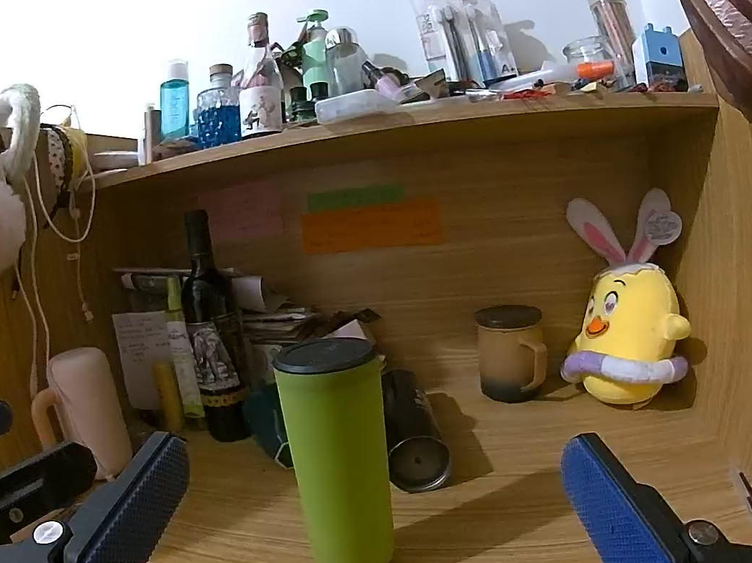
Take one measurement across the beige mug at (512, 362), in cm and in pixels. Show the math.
True size ≈ 13.0 cm
Opposite edges: (508, 305), (516, 402)
Apparent size = √((516 − 508)² + (402 − 305)²) = 97 px
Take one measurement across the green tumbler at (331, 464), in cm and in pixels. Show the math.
True size ≈ 6.0 cm
Opposite edges: (295, 471), (387, 454)
Apparent size = √((387 − 295)² + (471 − 454)²) = 94 px
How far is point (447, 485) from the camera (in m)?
0.410
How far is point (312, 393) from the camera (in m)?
0.247
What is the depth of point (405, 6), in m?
0.561
